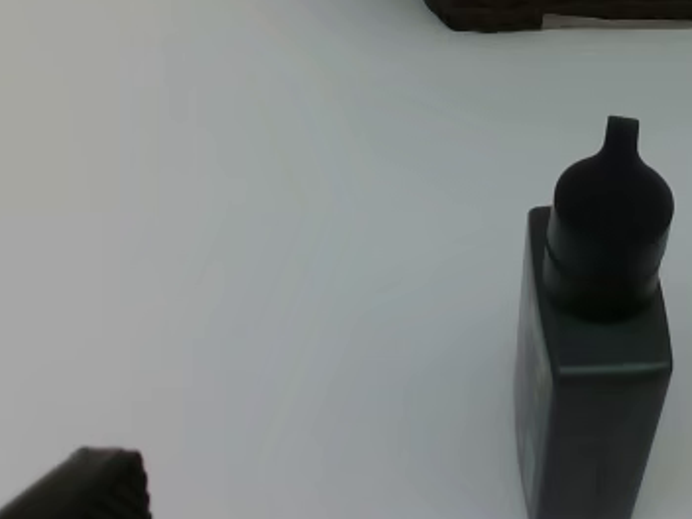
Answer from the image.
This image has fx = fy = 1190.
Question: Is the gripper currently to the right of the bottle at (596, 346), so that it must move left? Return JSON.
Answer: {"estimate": false}

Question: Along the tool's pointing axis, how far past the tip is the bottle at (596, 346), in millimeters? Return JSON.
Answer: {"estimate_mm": 154}

